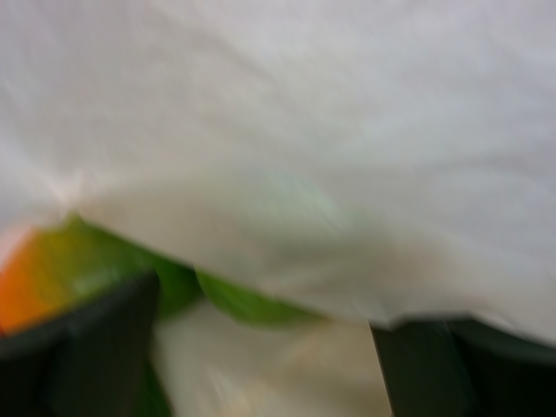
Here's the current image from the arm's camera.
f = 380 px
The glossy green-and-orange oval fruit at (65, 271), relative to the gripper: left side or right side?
left
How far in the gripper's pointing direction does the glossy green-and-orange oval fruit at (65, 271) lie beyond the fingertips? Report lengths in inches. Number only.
0.3
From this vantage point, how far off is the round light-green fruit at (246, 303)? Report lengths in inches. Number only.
6.1
